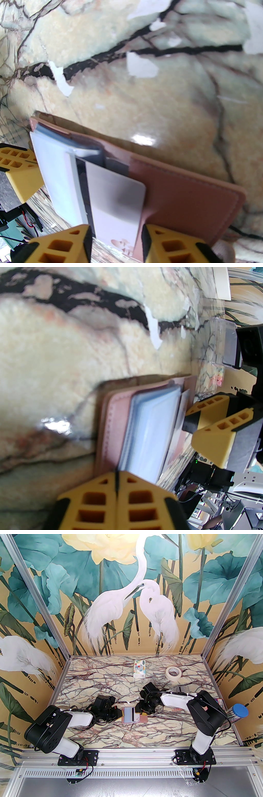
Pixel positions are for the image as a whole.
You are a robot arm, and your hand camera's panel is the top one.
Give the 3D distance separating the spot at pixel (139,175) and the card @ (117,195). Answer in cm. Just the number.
2.0
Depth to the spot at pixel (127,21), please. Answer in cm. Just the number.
6.3
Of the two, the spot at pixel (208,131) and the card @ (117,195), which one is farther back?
card @ (117,195)
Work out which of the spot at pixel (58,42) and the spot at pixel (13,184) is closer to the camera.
spot at pixel (58,42)
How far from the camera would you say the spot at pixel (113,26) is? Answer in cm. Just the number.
6.8
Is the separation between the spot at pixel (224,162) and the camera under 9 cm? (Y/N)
Y
